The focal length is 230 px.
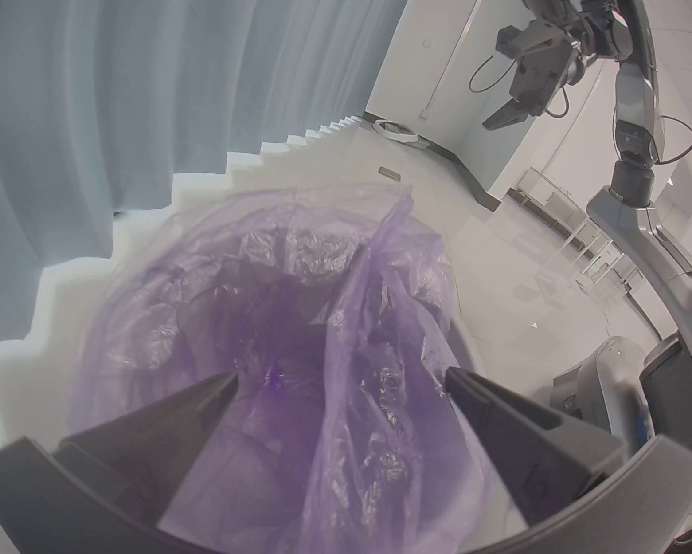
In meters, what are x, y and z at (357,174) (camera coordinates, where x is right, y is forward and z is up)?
(0.053, 0.905, 0.425)

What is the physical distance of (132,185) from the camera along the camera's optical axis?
30.7cm

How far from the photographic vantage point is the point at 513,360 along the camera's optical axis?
508 millimetres

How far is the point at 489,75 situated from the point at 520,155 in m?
1.098

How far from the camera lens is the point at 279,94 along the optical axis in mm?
619

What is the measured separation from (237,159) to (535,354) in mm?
1129

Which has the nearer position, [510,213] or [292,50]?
[292,50]

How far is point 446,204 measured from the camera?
3.506 feet

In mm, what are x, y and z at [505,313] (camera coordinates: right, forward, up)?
(493, 631, -119)

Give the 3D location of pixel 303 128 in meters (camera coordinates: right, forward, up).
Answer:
(-0.196, 0.935, 0.691)

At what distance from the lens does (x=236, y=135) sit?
57.5 cm

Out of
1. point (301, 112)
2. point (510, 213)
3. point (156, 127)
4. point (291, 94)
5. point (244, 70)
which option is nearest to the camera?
point (156, 127)

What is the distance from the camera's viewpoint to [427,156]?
5.721 ft

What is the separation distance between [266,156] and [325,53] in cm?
52.3

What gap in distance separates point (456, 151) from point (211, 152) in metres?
2.318

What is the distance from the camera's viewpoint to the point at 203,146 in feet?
1.463

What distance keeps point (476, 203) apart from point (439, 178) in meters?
0.292

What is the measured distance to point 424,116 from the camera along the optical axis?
1.826 meters

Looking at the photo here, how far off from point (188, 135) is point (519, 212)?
7.815 ft

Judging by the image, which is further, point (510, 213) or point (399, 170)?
point (510, 213)

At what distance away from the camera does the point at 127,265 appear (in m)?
0.318

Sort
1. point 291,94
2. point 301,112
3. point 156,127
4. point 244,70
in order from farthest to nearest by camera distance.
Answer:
point 301,112, point 291,94, point 244,70, point 156,127

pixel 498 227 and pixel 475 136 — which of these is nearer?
pixel 498 227
